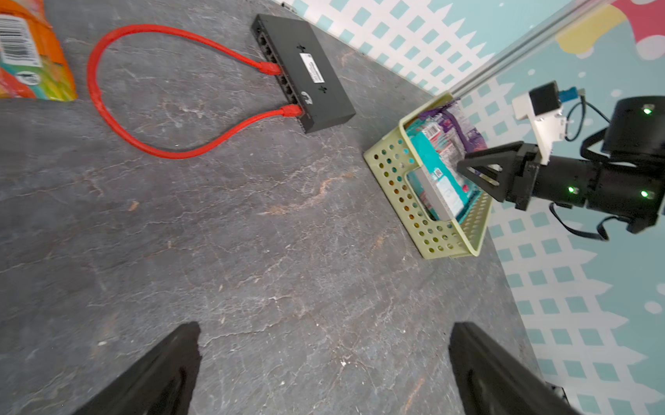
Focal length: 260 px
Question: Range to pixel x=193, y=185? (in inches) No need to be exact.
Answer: 9 inches.

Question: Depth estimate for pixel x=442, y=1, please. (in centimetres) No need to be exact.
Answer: 52 centimetres.

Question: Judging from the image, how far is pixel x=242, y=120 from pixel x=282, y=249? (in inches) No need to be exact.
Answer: 6 inches.

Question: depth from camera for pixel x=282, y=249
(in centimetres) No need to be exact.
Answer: 28 centimetres.

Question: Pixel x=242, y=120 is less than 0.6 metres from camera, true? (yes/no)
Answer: Yes.

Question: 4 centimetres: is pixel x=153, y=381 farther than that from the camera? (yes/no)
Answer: Yes.

